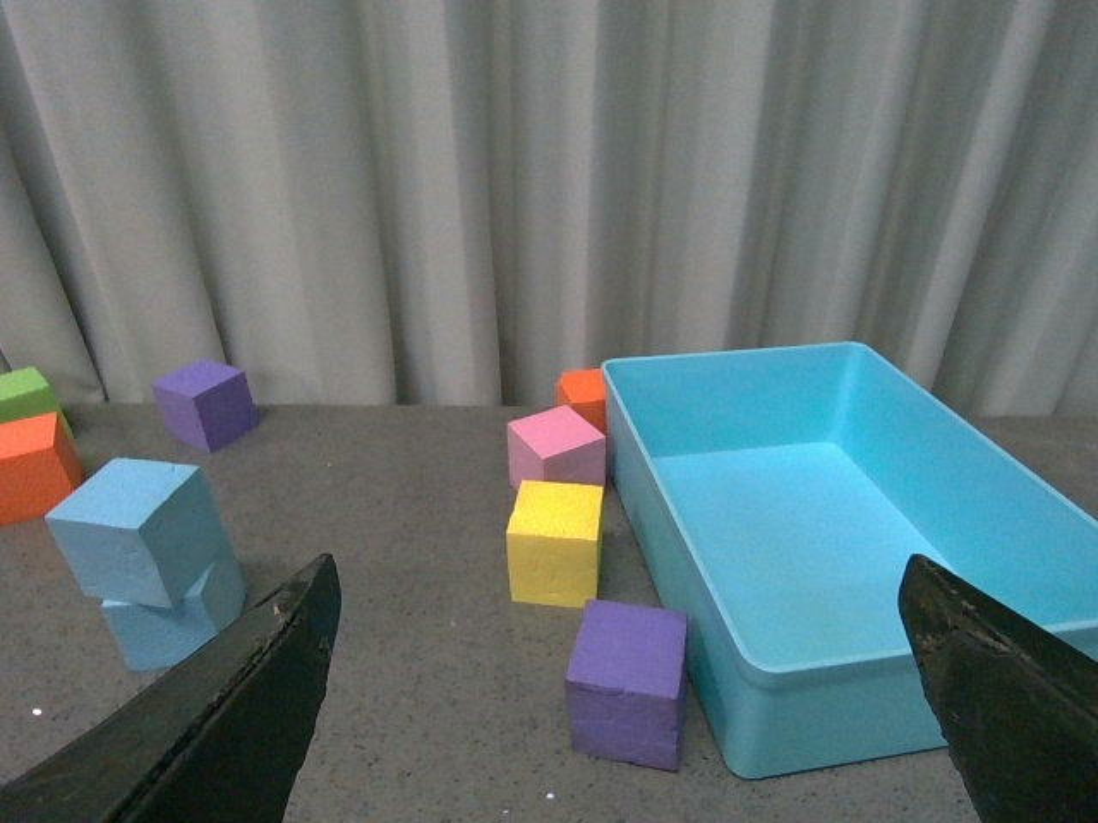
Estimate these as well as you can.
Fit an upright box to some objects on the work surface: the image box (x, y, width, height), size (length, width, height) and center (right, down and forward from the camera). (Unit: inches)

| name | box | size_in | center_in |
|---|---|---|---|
| purple cube | [564, 600, 124, 172] | [2.3, 2.2, 2.5] | [1.7, 6.0, 14.6] |

